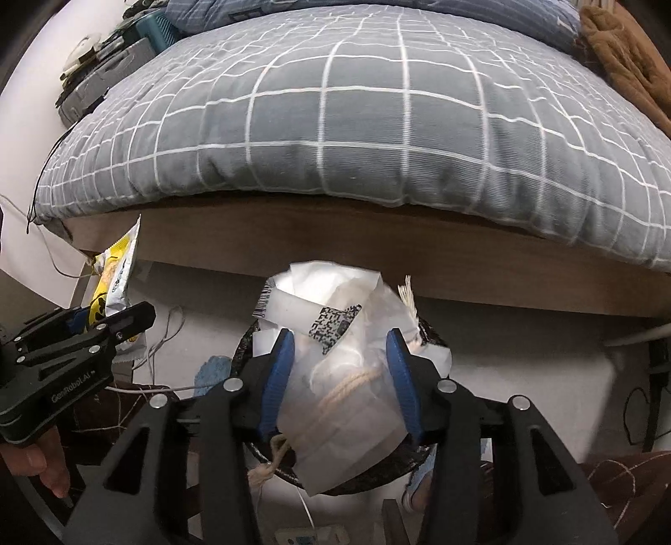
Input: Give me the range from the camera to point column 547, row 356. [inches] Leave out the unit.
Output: 19.1
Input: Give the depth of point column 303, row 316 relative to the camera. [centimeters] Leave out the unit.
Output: 11.7
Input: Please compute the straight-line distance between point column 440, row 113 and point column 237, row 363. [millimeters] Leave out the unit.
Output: 350
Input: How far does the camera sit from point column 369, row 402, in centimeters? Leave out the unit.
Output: 9.6
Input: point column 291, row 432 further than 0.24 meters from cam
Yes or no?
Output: no
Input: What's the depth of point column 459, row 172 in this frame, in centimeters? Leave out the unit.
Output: 12.9
